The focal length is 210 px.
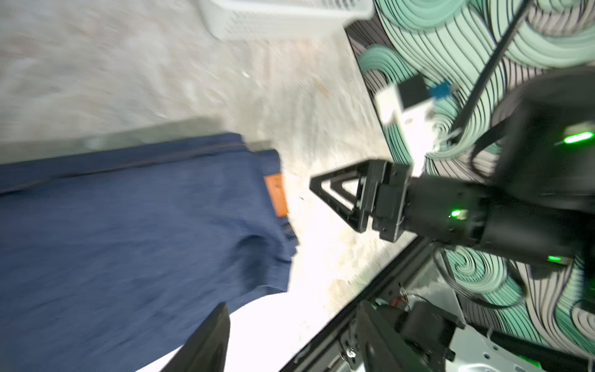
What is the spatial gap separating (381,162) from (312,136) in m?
0.264

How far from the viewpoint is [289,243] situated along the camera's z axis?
35.7 cm

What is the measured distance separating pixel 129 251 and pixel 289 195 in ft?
0.798

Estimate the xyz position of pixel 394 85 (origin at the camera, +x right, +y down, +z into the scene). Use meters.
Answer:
(0.101, -0.097, 0.208)

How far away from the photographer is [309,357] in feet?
1.174

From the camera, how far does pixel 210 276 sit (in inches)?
11.70

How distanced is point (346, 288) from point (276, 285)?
19.4 cm

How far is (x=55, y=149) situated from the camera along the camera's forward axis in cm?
24.8

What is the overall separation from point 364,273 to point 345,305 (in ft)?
0.248

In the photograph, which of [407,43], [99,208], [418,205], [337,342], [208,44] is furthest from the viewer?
[407,43]

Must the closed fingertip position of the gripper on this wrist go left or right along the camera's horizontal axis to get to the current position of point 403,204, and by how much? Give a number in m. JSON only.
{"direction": "right", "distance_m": 0.096}

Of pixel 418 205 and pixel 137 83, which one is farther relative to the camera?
pixel 137 83

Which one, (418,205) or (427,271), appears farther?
(427,271)

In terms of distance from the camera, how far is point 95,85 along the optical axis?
277mm

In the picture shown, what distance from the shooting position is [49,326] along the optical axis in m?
0.218

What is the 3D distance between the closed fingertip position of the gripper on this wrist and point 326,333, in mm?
357

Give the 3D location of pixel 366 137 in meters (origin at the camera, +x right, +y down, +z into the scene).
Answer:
(0.178, -0.120, 0.511)

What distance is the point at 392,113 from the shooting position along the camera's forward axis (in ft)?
0.681

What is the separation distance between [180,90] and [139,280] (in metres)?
0.259

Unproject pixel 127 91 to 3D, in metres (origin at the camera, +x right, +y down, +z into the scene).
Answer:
(-0.233, -0.129, 0.292)

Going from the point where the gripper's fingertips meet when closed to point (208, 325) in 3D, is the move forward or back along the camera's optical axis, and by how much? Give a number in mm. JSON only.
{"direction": "back", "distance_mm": 18}

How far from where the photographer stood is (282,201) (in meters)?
0.365

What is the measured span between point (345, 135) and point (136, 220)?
1.354ft

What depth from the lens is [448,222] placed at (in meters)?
0.175

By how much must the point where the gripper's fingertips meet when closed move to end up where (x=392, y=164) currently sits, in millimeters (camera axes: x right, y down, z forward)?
(88, -71, 91)

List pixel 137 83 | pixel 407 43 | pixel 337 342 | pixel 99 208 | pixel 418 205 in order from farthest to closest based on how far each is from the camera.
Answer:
1. pixel 407 43
2. pixel 337 342
3. pixel 137 83
4. pixel 99 208
5. pixel 418 205
